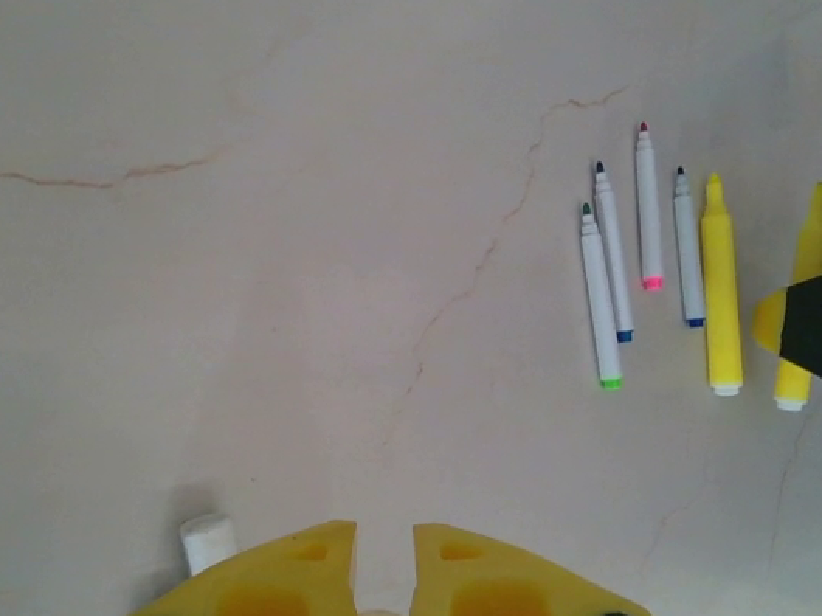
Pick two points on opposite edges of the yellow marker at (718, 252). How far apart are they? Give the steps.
Real size ~ 12.3 cm
Edges: (714, 174), (726, 394)
Size in pixels = sqrt((726 - 714)**2 + (394 - 174)**2) = 220 px
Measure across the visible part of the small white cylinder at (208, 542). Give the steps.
Real size ~ 1.5 cm
Edges: (184, 548), (235, 536)
Size in pixels = sqrt((235 - 184)**2 + (548 - 536)**2) = 52 px
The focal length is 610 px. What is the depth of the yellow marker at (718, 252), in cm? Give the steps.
Depth = focal length * real size / size in pixels = 610 * 12.3 / 220 = 34.1 cm
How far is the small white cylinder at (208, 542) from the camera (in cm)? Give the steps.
Depth = focal length * real size / size in pixels = 610 * 1.5 / 52 = 17.6 cm
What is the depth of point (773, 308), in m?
0.32
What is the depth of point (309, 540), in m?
0.08
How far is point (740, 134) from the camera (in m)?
0.37
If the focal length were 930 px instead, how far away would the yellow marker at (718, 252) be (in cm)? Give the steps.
Depth = focal length * real size / size in pixels = 930 * 12.3 / 220 = 52.0 cm
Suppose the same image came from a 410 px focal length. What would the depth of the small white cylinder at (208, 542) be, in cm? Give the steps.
Depth = focal length * real size / size in pixels = 410 * 1.5 / 52 = 11.8 cm
